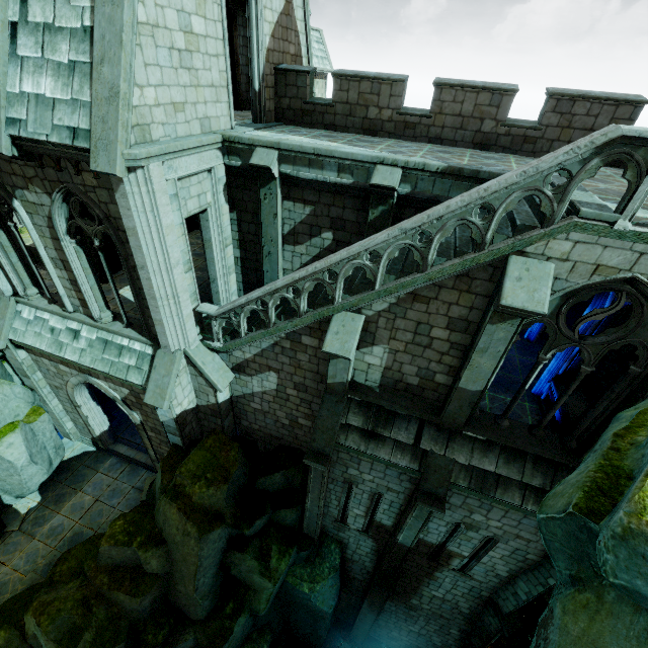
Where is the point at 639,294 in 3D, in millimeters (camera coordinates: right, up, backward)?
(5552, 526, -5703)

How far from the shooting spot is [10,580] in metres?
11.1

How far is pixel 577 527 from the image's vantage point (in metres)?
3.38

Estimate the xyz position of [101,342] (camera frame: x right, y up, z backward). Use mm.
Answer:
(-7218, -608, -10523)

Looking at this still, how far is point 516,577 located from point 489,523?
2.94m

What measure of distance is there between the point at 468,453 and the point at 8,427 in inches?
586

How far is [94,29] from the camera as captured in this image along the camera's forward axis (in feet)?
19.4

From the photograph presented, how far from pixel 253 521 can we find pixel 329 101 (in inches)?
565

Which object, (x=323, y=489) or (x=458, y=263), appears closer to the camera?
(x=458, y=263)

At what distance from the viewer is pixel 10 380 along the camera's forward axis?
1261cm

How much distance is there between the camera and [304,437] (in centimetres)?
1169

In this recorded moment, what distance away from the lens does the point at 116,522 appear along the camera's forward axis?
32.3 feet

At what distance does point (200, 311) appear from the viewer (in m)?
9.38

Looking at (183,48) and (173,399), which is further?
(173,399)

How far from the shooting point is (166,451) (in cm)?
1293

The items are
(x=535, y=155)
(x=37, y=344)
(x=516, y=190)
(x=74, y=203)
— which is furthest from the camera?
(x=37, y=344)

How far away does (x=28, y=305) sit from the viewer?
11.1 meters

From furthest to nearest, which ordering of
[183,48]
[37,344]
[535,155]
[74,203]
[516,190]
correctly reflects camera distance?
[37,344]
[535,155]
[74,203]
[183,48]
[516,190]

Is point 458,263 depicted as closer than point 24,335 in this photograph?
Yes

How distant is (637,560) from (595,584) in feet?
5.07

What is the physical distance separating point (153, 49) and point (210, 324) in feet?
23.0

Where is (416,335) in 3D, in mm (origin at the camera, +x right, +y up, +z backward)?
(2201, -277, -7699)

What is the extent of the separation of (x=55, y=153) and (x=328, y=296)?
6883mm
